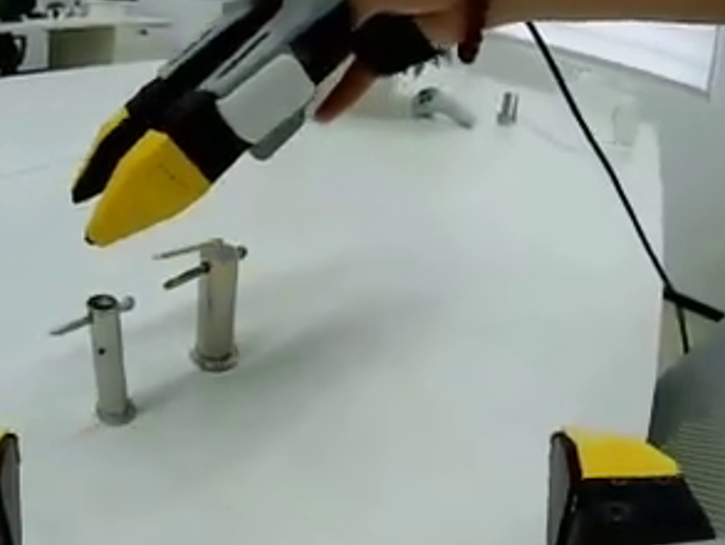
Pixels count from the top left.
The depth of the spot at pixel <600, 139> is 42.7 in.
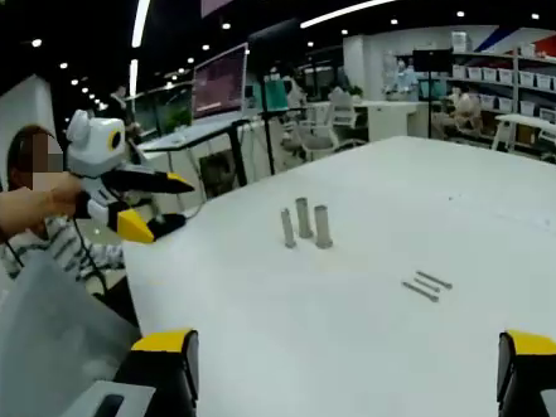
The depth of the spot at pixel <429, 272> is 11.6 in.
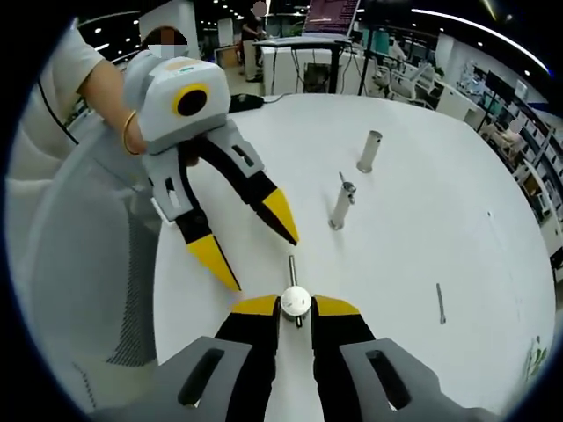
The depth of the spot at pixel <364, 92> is 67.4 in.
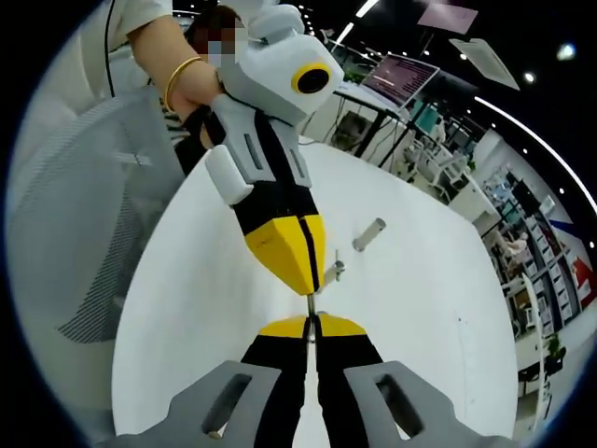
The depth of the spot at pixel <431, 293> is 12.9 in.
